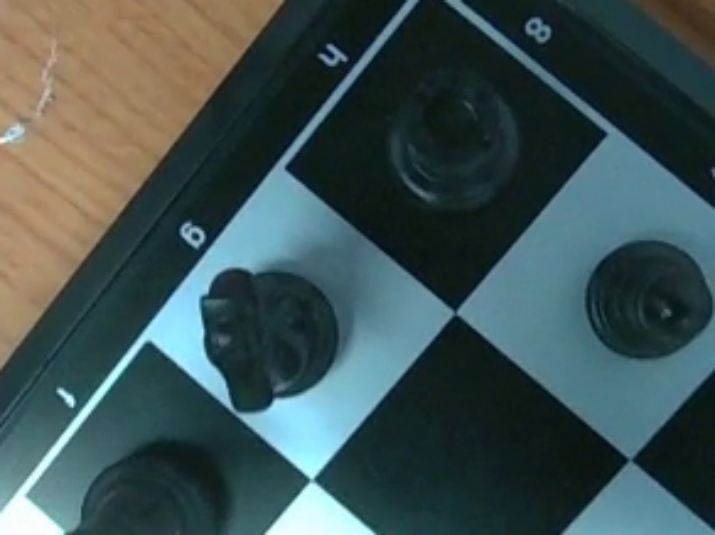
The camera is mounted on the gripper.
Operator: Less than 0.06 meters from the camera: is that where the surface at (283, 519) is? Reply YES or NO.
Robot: NO
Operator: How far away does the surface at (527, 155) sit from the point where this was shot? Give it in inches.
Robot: That's 5.3 inches.
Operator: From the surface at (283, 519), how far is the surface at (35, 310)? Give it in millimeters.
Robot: My estimate is 57 millimeters.
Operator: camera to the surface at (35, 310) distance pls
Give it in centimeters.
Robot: About 15.9 centimeters from the camera.
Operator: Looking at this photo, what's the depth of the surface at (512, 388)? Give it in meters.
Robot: Estimated at 0.133 meters.
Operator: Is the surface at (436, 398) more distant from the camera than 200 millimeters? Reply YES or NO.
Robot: NO
